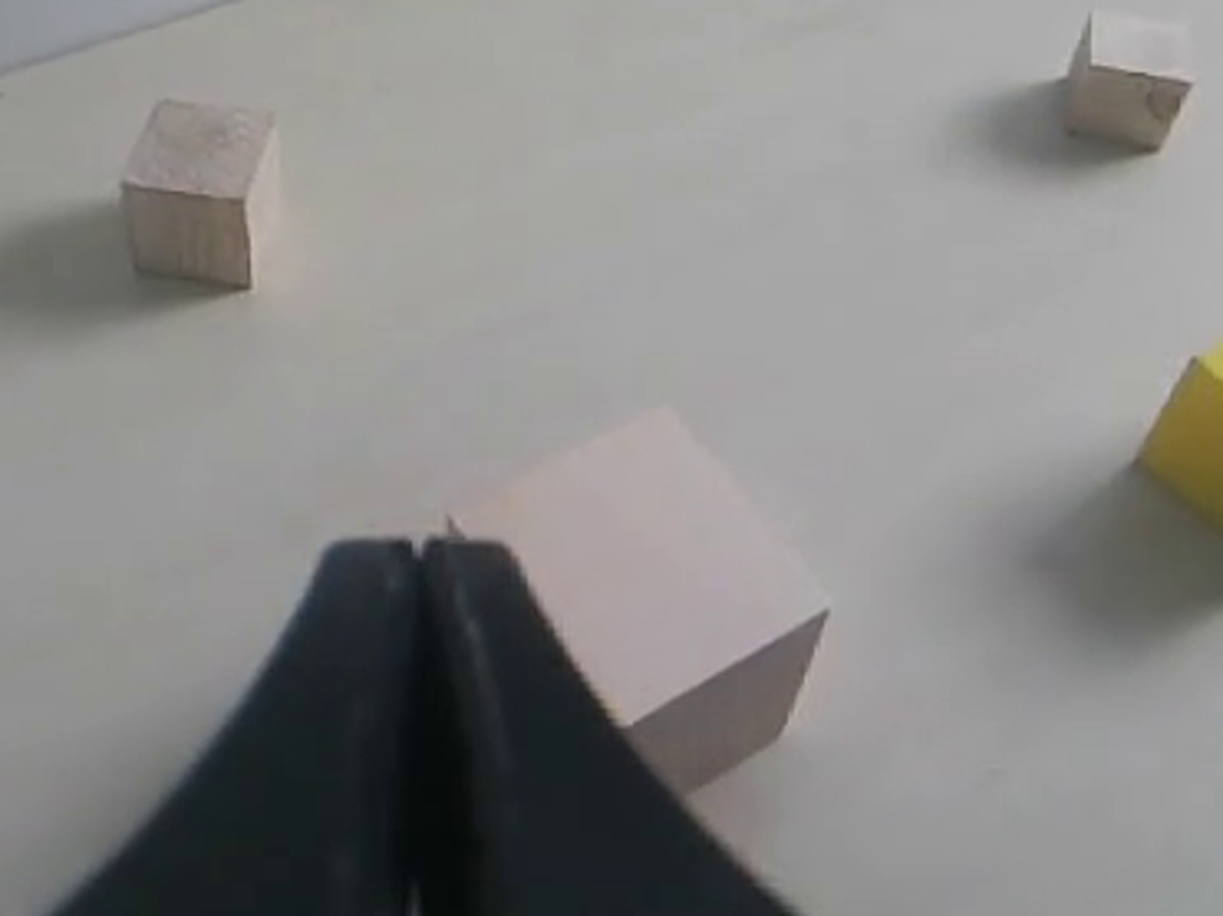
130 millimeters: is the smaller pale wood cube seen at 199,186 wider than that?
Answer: no
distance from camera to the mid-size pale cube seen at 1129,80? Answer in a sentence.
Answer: I'd estimate 684 millimeters.
